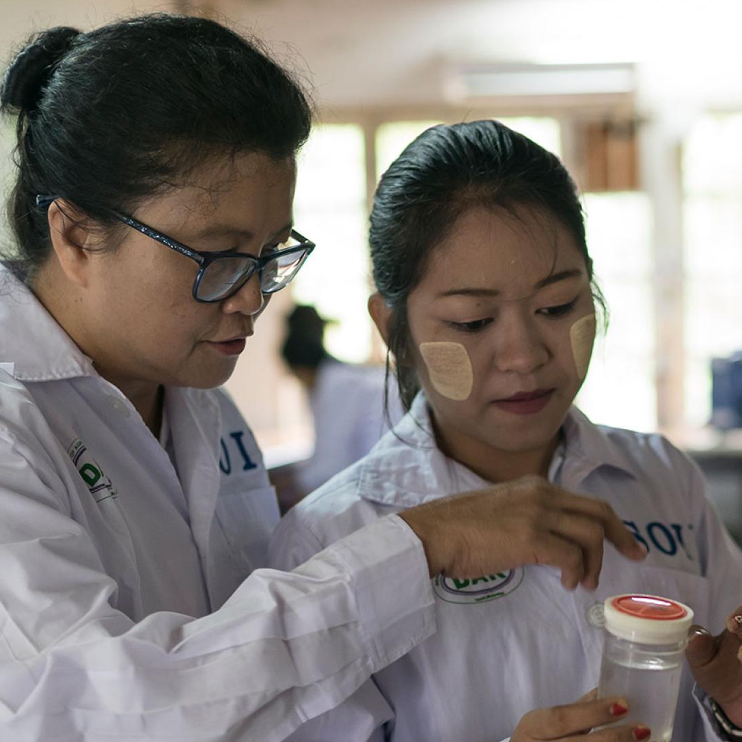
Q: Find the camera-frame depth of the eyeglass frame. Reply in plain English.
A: Roughly 43 inches.
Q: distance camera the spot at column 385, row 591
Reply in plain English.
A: Maybe 40 inches.
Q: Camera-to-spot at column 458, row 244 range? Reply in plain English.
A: The spot at column 458, row 244 sits about 47 inches away.
